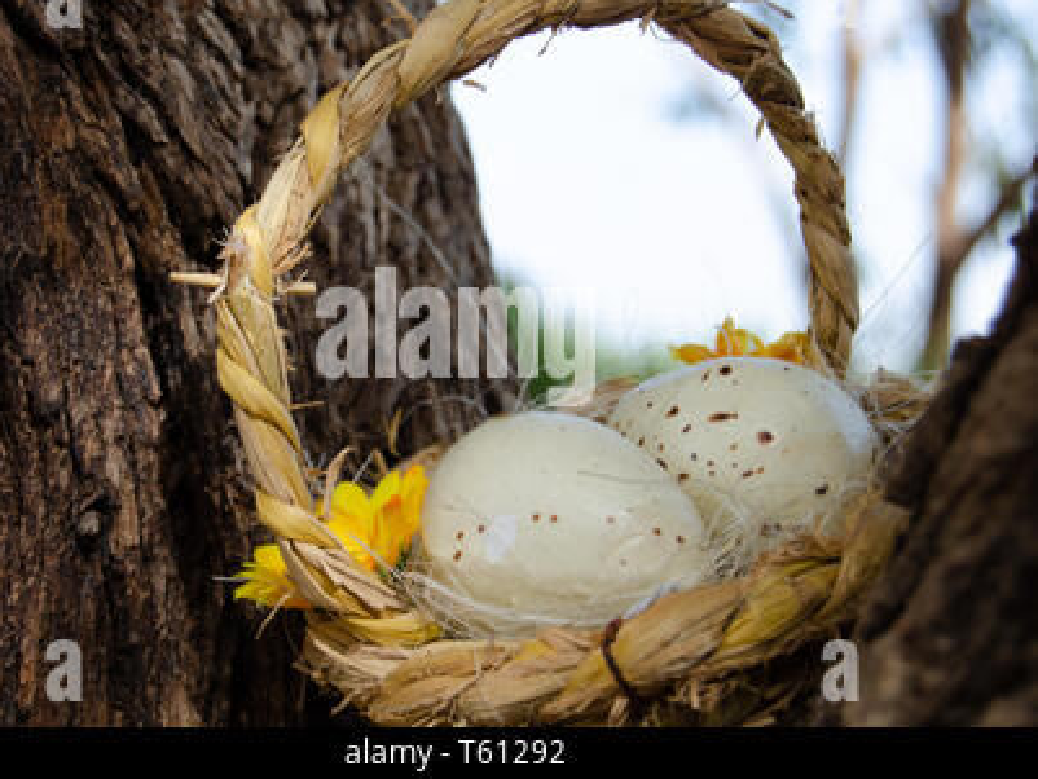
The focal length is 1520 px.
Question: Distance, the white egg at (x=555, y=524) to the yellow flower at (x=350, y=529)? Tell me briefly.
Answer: That's roughly 0.039 m.

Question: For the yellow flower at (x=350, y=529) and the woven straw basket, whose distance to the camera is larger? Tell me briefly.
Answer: My answer is the yellow flower.

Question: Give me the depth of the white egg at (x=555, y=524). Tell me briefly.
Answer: It's about 0.252 m away.

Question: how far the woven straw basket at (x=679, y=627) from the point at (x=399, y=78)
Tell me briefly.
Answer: It comes to 0.103 m.

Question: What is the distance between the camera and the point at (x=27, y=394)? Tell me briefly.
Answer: Approximately 0.273 m.

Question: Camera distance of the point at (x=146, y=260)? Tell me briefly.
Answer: 0.292 m.

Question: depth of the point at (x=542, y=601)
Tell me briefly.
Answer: It's about 0.251 m away.

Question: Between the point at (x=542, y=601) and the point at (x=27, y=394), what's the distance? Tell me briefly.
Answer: Looks like 0.100 m.

